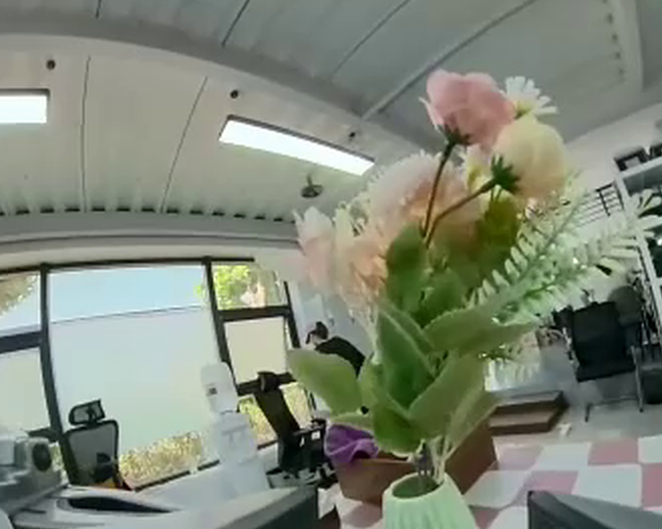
How far back from the lens is the surface at (178, 284)? Round it. Answer: Approximately 11 feet
Compared with the surface at (429, 348), is the surface at (194, 101) farther from the camera? Answer: Yes
Tell me the distance from the viewpoint to the surface at (202, 300). Round it. Answer: Approximately 11 feet
What's the length of the vector from the surface at (202, 300) to the surface at (429, 348)? Round it. Answer: Approximately 12 feet
What's the 3D distance the surface at (178, 284) to the surface at (510, 220)? Round it. Answer: Approximately 12 feet
depth from camera for the surface at (248, 413)
Round it. Answer: Approximately 10 feet
Guess how far the surface at (644, 328) is from the lens. Round it. Answer: Approximately 6 feet
Does the surface at (510, 220) sit beyond the 0.5 feet mark from the camera? Answer: No
